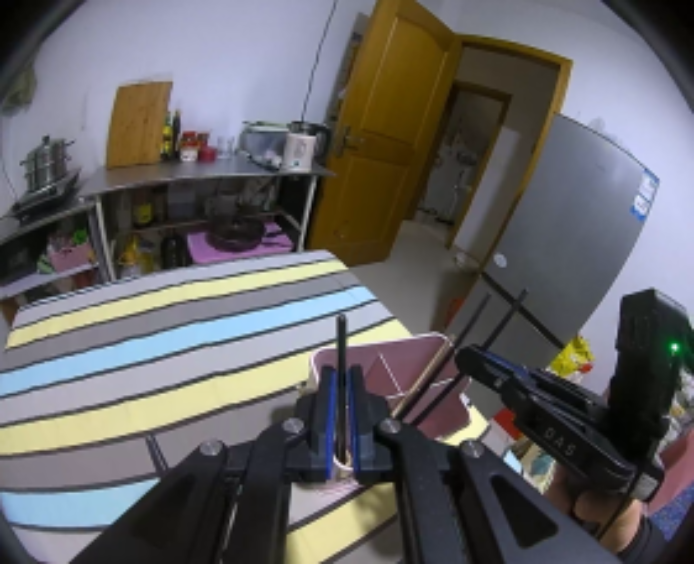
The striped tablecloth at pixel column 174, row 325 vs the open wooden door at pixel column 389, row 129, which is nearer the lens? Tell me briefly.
The closer one is the striped tablecloth.
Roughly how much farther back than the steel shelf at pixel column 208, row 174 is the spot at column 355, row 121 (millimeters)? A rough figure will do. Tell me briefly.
The gap is 301 millimetres.
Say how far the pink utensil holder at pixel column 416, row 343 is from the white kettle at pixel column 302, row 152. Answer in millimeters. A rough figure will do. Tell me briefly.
Around 1104 millimetres, point to point.
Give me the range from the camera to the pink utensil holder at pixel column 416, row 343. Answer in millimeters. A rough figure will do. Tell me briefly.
Depth: 259 millimetres.
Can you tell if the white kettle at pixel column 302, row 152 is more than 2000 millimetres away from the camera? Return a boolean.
False
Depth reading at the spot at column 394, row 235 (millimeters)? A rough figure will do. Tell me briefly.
Approximately 2082 millimetres.
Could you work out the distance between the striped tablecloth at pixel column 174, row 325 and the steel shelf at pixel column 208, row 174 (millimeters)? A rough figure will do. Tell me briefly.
My estimate is 814 millimetres.
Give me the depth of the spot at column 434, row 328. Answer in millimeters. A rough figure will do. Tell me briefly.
Depth: 1683 millimetres.
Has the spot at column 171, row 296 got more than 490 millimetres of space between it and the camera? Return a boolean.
False
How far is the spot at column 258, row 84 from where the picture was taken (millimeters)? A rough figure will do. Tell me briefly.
1030 millimetres, roughly.
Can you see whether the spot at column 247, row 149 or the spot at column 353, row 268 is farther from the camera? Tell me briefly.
The farther one is the spot at column 353, row 268.
